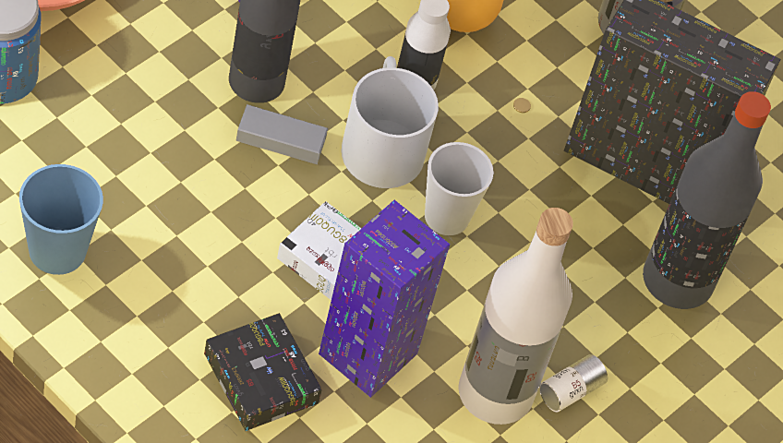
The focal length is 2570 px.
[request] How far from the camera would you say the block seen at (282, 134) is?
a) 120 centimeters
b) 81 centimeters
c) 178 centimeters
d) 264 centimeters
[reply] d
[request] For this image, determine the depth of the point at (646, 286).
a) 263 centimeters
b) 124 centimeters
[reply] a
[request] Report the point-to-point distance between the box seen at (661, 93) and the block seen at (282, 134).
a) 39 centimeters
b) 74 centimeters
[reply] a
